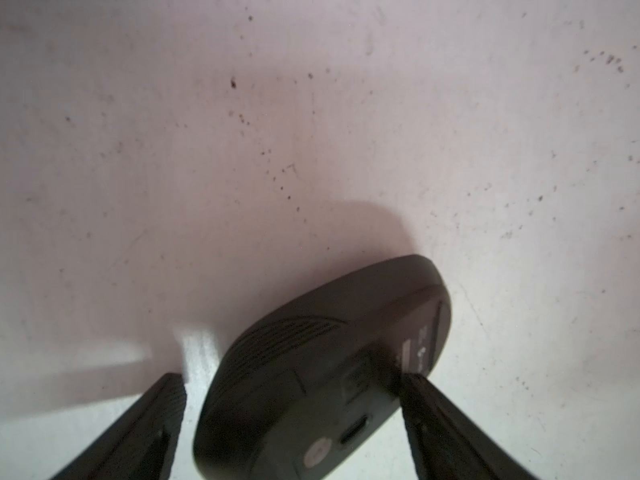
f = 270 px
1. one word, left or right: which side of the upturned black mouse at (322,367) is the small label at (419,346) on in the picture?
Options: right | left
right
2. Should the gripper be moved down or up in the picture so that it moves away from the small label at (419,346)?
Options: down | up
down
